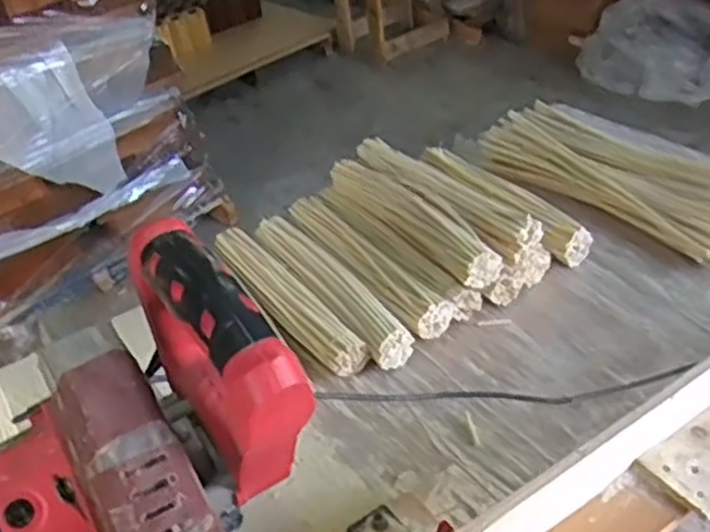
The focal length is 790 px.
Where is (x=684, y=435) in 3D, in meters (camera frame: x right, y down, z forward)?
(0.299, 0.154, 0.707)

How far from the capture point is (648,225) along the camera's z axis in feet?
3.850

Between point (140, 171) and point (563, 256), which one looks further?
point (140, 171)

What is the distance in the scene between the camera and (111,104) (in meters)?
2.263

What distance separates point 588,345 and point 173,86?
176.1cm

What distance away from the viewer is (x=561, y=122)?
4.446 ft

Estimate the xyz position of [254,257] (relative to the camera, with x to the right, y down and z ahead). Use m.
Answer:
(-0.154, -0.013, 1.212)

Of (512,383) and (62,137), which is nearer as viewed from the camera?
(512,383)

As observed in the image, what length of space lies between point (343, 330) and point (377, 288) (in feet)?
0.313

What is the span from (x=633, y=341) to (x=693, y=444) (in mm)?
332

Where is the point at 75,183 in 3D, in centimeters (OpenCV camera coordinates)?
(-82.8, -24.4, 235.6)

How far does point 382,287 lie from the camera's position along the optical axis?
1110 mm

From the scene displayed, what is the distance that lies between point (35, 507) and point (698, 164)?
3.420 ft

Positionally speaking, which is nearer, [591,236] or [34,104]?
[591,236]

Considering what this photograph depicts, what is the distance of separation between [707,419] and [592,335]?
0.326 meters

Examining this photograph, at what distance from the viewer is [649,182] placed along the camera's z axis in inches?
47.73

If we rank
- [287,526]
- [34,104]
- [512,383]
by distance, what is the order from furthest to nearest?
[34,104]
[512,383]
[287,526]

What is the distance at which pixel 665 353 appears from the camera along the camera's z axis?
0.994 metres

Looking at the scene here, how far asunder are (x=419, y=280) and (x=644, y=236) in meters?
0.357

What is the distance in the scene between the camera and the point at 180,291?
0.412m

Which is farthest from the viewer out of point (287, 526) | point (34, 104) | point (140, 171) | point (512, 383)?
point (140, 171)

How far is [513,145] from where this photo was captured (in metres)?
1.351

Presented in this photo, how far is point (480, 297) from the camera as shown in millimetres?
1081
